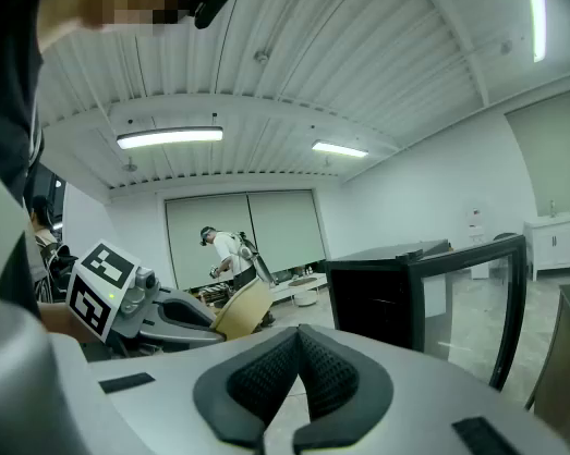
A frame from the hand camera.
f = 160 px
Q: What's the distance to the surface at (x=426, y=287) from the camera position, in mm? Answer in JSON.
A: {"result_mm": 280}
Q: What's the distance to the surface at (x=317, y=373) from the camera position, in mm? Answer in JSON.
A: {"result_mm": 72}
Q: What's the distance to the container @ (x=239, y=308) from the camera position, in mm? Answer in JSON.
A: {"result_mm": 194}
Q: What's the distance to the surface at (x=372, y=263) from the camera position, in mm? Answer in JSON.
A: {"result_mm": 456}
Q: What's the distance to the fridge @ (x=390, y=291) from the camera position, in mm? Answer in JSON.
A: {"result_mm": 473}
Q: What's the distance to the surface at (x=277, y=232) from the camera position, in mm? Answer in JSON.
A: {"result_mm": 3907}
